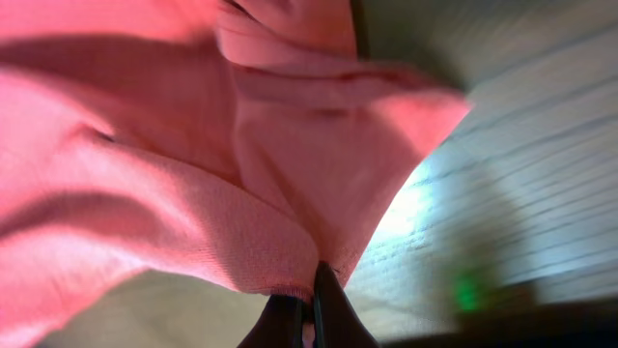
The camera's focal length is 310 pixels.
| the surface at 48,313 depth (from camera) | 27.2 cm. |
| distance between the surface at 527,311 and the surface at 229,125 | 19.4 cm. |
| real distance the surface at 36,199 to the surface at 216,286 | 13.7 cm. |
| camera proximity the surface at 596,238 vs the surface at 527,311 | The surface at 596,238. |
